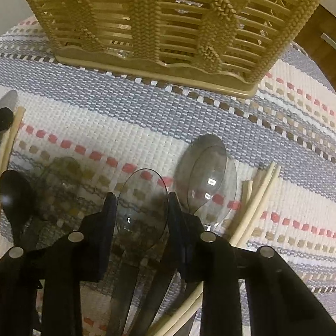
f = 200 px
**Question:** What's the camera depth reading for the black spoon located at [14, 194] (centimetres)? Format: JSON
**Answer:** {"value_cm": 10.8}

**Question:** please estimate depth for point [297, 165]
In centimetres, please. Format: JSON
**Answer:** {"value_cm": 14.6}

**Question:** Range to point [205, 173] (centimetres)? Format: JSON
**Answer:** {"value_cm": 12.8}

